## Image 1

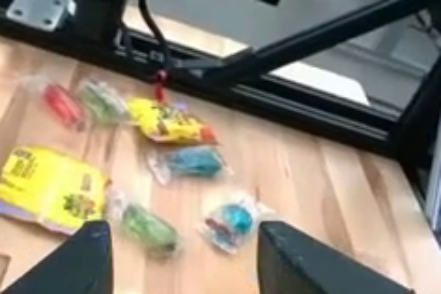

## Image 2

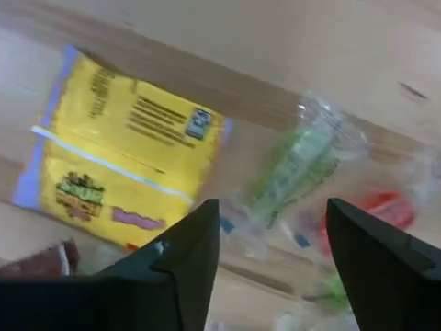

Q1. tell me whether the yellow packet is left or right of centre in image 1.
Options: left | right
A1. left

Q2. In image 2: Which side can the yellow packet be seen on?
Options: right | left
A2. left

